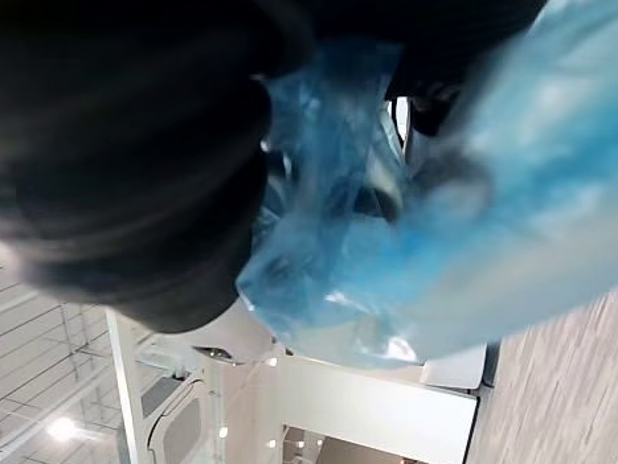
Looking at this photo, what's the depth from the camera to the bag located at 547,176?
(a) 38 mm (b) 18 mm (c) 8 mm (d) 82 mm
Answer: d
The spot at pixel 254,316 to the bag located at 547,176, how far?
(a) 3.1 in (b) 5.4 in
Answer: a
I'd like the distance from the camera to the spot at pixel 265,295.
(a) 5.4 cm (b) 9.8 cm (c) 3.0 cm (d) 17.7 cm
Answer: b
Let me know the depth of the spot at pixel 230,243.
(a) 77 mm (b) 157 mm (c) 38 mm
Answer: a
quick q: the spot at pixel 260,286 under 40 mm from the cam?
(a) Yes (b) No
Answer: b
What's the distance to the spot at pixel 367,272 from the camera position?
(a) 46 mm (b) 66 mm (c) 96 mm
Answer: c
